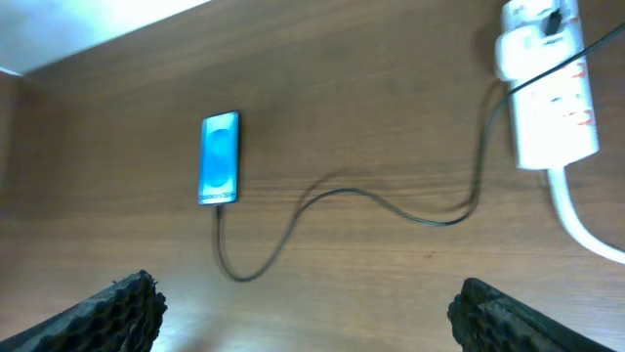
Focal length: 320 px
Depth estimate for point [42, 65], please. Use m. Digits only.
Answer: 0.875
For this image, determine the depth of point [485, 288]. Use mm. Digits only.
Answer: 81
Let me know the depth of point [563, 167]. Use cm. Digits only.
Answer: 35.4
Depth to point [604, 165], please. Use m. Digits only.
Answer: 0.340
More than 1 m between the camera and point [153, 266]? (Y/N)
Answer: N
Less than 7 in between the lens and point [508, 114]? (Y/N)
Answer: N
